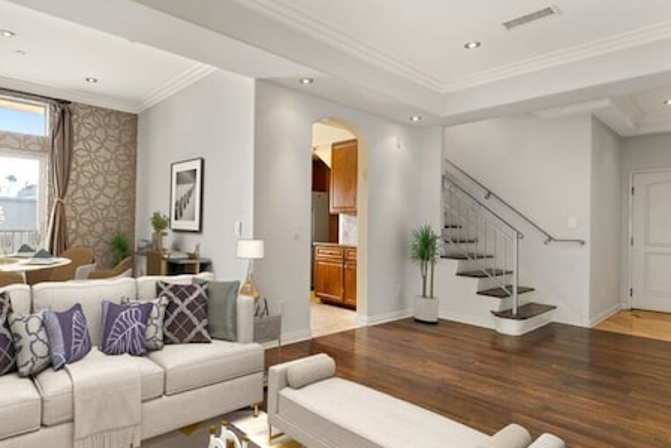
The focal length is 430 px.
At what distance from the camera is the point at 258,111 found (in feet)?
14.7

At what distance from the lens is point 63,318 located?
250cm

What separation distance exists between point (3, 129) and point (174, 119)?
8.09 ft

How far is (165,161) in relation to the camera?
20.2ft

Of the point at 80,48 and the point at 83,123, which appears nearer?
the point at 80,48

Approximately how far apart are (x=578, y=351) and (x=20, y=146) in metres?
7.68

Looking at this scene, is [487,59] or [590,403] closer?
[590,403]

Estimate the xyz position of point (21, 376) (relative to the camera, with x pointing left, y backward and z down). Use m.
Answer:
(1.79, -2.23, 0.87)

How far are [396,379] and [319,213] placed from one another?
17.8 feet

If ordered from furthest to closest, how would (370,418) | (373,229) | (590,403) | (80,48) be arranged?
(373,229), (80,48), (590,403), (370,418)

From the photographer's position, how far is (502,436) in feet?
6.03

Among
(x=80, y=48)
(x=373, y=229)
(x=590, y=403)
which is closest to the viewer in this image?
(x=590, y=403)

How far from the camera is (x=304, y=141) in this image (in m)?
4.98

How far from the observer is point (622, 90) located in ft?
16.2

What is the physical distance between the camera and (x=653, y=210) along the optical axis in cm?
740

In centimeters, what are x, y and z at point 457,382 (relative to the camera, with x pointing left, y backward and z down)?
(-101, -379, 136)

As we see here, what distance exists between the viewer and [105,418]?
7.31 feet

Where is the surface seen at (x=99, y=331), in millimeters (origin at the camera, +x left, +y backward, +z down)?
(1666, -2820, 759)

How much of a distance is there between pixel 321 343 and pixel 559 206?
4.14 m

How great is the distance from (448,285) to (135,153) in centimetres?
548

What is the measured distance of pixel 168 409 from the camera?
2.53 metres

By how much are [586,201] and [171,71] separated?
5.90 m

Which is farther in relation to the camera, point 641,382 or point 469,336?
point 469,336
